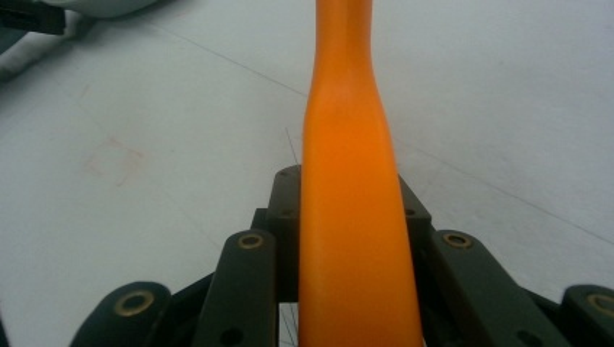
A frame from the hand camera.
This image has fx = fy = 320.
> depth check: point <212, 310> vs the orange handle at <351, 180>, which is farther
The orange handle at <351, 180>
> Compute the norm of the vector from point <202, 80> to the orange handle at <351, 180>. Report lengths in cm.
17.4cm
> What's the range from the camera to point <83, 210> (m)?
0.192m
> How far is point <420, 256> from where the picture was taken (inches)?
3.1in
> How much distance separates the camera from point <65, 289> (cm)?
16.8cm
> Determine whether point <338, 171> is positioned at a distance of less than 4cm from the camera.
No
